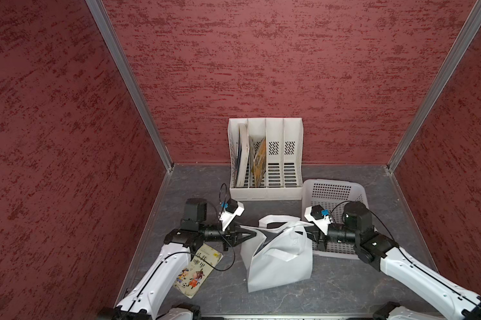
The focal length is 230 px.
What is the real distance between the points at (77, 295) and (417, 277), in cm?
90.4
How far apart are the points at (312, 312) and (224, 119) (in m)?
0.855
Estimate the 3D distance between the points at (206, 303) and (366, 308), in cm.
55.2
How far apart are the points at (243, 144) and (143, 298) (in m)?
0.677
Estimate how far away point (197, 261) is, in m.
0.897
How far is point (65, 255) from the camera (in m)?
0.641
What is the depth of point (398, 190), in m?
1.197
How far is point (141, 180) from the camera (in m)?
1.014
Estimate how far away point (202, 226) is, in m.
0.676
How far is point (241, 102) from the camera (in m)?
0.988
